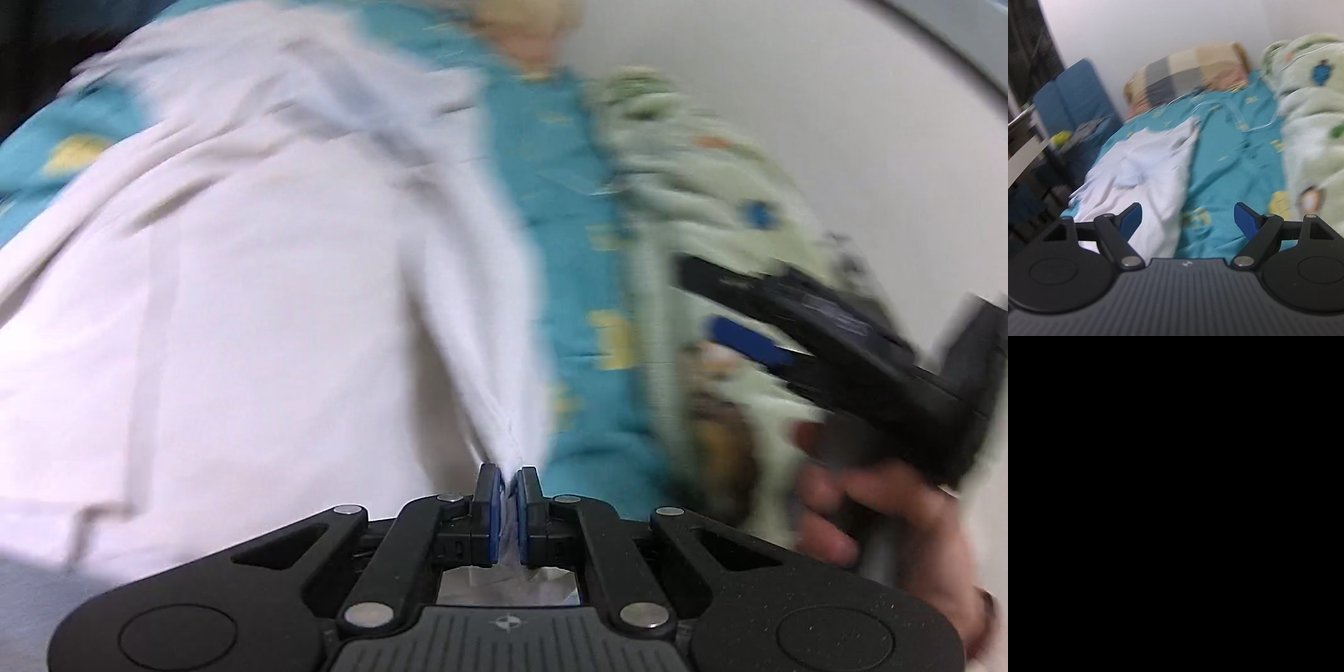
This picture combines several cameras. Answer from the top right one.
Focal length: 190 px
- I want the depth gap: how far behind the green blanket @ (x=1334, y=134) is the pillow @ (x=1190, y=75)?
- 79.8 cm.
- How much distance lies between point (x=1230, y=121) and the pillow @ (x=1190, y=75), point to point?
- 51.0 cm.
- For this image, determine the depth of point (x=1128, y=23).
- 103.4 cm.
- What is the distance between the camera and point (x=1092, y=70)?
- 124.5 cm.
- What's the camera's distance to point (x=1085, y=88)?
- 129.5 cm.
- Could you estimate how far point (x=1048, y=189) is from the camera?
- 139.8 cm.
